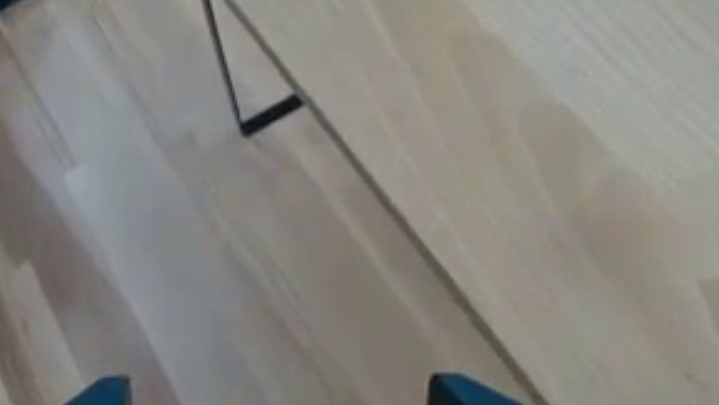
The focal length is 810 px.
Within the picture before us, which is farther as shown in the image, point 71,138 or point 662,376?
point 71,138

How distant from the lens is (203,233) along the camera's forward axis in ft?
1.620

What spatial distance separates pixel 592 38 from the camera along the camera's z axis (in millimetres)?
362

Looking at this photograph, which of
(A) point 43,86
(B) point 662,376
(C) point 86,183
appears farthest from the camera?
(A) point 43,86

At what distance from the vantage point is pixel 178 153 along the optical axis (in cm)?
52.6

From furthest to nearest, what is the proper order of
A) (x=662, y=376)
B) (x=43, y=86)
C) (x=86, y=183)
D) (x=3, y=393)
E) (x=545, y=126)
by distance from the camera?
(x=43, y=86) > (x=86, y=183) > (x=3, y=393) > (x=545, y=126) > (x=662, y=376)

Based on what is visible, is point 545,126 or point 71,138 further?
point 71,138

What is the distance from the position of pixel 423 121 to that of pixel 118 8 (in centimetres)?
34.4

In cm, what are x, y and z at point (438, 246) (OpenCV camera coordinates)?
(2.8, 1.7, 31.5)

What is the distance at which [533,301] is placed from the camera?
0.302 metres

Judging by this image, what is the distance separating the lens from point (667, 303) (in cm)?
30.0

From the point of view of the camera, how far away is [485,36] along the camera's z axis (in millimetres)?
366

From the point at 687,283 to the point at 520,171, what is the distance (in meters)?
0.071

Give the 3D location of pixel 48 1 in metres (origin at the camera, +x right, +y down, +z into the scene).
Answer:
(-0.240, -0.156, 0.606)

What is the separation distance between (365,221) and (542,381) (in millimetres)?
222

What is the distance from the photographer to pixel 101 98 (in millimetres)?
553

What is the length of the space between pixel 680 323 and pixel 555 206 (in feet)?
0.196

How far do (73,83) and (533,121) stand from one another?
353 millimetres

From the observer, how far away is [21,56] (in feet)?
1.898

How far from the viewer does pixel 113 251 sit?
0.489m

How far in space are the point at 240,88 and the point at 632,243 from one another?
1.020 feet

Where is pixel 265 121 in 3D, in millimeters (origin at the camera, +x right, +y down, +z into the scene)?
(-63, -53, 535)

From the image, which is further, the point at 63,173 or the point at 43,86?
the point at 43,86
